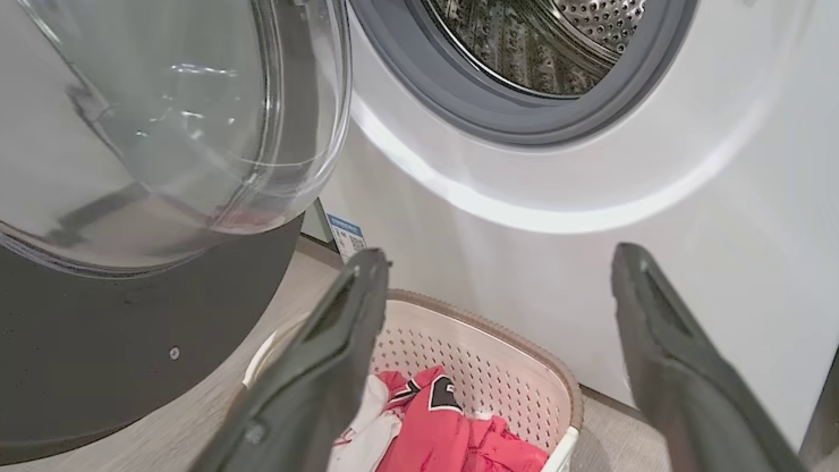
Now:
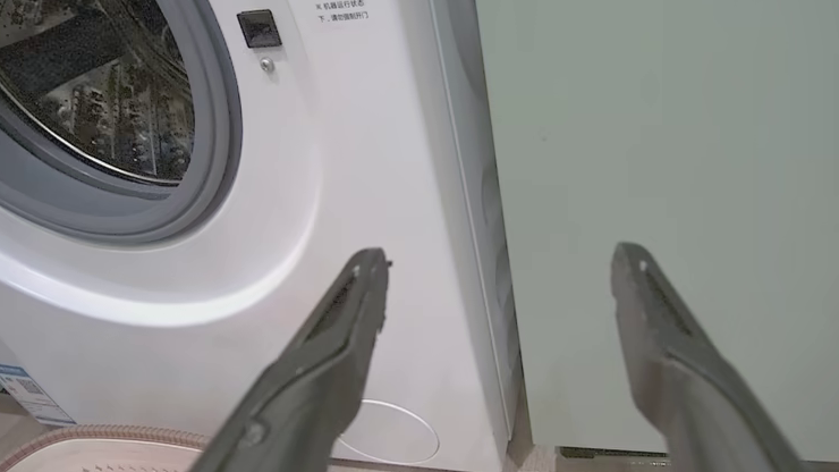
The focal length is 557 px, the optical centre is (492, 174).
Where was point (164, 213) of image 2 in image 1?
[549, 121]
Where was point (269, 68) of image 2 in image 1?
out of view
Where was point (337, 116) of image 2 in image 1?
[823, 52]
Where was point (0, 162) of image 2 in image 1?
[408, 42]
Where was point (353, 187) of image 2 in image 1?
[798, 134]
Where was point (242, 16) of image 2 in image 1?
out of view
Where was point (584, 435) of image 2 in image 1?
out of view
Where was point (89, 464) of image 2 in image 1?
[406, 324]
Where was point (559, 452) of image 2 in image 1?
out of view
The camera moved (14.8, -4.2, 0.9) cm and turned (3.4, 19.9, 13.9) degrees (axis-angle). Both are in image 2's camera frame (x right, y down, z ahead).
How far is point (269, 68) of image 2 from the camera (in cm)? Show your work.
Match in image 1: out of view, so can't triangulate
Estimated depth ≈ 35.6 cm
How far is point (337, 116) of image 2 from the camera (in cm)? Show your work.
Match in image 1: (823, 52)
Lens distortion: small
With the camera's turn undone = (823, 52) rotated by (-3.4, -19.9, -13.9) degrees = (569, 54)
Parallax in x = 569 − 337 = 232 px
Pixels from centre = 569 − 492 = 77 px
Depth = (focal length × move right − pixels from centre × move ahead) / parallax = (557 × 14.8 − 77 × 0.9) / 232 = (8243.6 − 69.3) / 232 = 8174.3 / 232 = 35.2 cm
